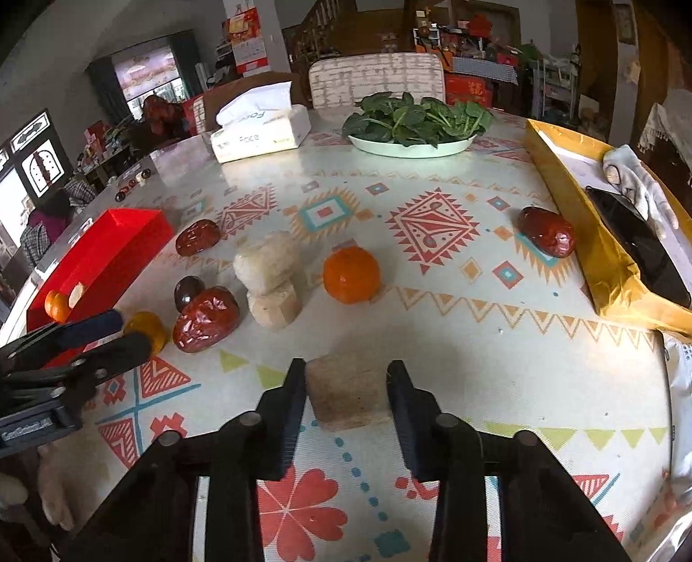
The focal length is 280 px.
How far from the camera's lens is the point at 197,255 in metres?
0.225

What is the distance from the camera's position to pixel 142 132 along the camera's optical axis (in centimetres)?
238.6

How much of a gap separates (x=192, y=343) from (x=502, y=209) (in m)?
0.252

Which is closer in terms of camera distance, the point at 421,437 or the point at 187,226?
the point at 421,437

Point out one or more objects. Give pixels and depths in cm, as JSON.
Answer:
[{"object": "pale peeled chunk", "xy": [347, 389], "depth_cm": 10.2}]

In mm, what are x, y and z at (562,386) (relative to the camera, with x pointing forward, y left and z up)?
(103, -113, -53)

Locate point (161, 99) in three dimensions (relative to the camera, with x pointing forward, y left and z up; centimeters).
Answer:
(234.5, 231.3, 235.2)

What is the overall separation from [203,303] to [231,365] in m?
0.039

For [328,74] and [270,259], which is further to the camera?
[328,74]

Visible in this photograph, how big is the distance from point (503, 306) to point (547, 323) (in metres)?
0.031

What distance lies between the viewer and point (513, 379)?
0.373ft

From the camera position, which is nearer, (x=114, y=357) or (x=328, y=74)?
(x=114, y=357)

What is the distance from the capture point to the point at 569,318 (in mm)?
127

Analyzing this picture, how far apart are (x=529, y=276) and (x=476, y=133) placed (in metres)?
0.218

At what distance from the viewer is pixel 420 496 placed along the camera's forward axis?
0.285ft

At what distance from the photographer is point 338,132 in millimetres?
391

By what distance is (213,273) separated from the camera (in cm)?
20.3

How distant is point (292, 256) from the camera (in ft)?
0.483
